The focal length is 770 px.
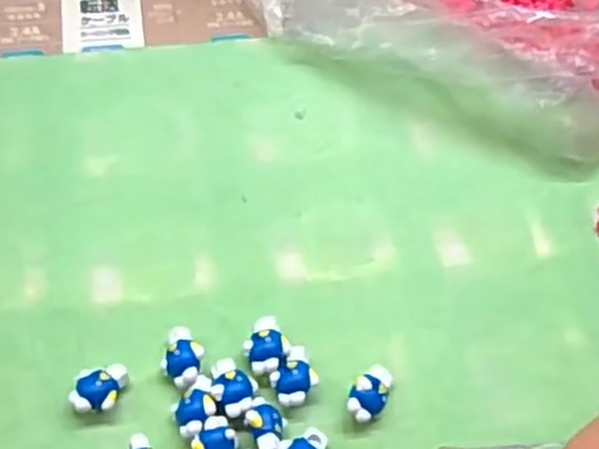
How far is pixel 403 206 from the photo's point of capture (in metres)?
0.325

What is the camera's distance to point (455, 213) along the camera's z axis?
32.7 centimetres

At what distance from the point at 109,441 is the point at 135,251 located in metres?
0.075

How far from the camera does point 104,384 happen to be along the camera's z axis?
0.888 feet

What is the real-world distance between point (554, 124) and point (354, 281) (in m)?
0.111

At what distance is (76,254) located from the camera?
30.4cm

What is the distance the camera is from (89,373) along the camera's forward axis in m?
0.276

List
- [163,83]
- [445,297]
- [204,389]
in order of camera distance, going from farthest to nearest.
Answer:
[163,83]
[445,297]
[204,389]

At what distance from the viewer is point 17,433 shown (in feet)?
0.895

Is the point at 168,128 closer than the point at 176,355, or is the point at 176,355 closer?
the point at 176,355

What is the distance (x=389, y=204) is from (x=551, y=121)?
7.7 cm

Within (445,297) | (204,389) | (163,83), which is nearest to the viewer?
(204,389)

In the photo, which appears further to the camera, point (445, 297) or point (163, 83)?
point (163, 83)

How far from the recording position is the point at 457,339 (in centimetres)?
30.1

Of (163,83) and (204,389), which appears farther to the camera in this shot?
(163,83)

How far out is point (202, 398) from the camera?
0.889ft

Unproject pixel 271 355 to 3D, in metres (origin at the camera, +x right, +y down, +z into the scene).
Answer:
(-0.010, 0.048, 0.284)

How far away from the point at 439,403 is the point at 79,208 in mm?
163

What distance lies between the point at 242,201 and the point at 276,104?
5.2 cm

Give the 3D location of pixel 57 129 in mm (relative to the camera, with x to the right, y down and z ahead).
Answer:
(-104, -41, 326)

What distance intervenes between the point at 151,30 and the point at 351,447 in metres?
0.207

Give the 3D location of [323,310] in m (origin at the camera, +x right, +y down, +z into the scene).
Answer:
(0.009, 0.033, 0.299)

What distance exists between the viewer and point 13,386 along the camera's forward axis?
280mm
